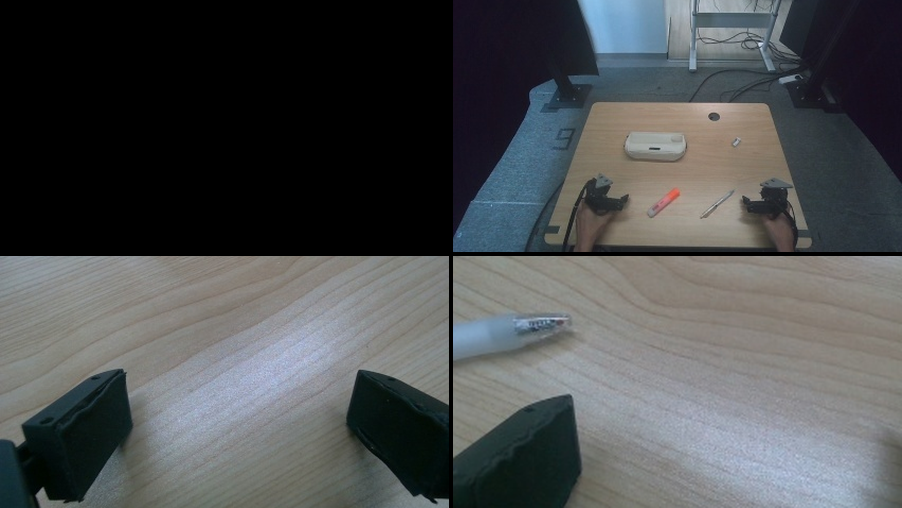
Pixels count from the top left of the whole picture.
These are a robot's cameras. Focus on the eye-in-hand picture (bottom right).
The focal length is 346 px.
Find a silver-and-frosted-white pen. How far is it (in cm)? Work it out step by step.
Pixel: (466, 340)
Edges: (471, 320), (477, 355)
Size in pixels = √((477 - 471)² + (355 - 320)²) = 36 px
True size ≈ 1.1 cm
Depth = focal length × true size / size in pixels = 346 × 1.1 / 36 = 10.6 cm
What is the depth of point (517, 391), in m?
0.11
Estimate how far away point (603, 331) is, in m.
0.12
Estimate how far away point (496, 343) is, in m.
0.11
